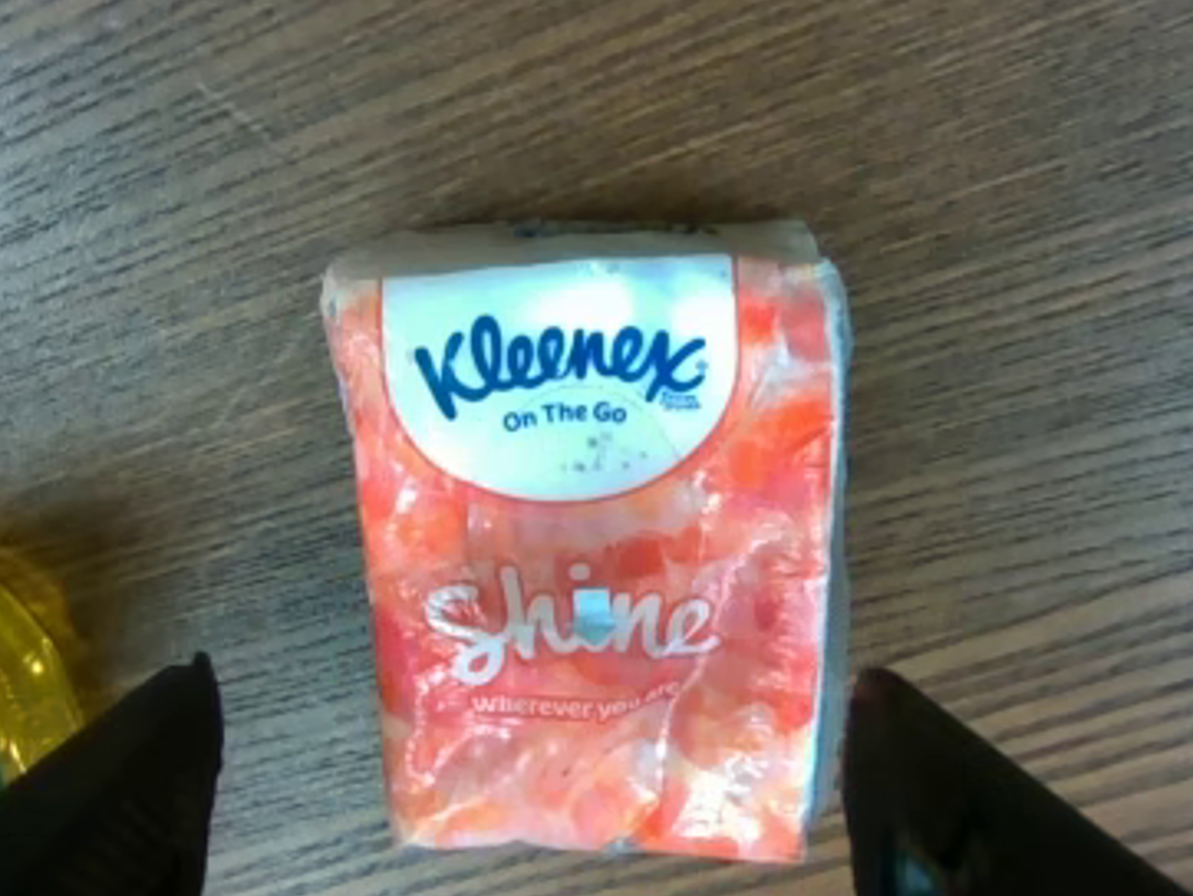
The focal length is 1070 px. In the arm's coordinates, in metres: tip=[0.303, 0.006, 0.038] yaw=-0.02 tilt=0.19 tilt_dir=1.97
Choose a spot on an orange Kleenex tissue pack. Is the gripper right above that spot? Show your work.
Orange Kleenex tissue pack: at (588, 373)
Spot straight below the gripper: (545, 588)
Error right in the image ≈ 0.004 m
Error up in the image ≈ 0.025 m
Image right, in the arm's axes = (cos(yaw), sin(yaw)) = (cos(-0.02), sin(-0.02)) = (1.000, -0.020)
Image up, in the arm's axes = (-sin(yaw), cos(yaw)) = (0.020, 1.000)
Move = error right × image right + error up × image up = 0.004 × (1.000, -0.020) + 0.025 × (0.020, 1.000) = (0.005, 0.025) m
Goal = tip + move = (0.303, 0.006) + (0.005, 0.025) = (0.308, 0.031) m
Distance to move = √(0.005² + 0.025²) = 0.025 m
Lined up (within 0.02 m)? 0.025 ≥ 0.02, so no
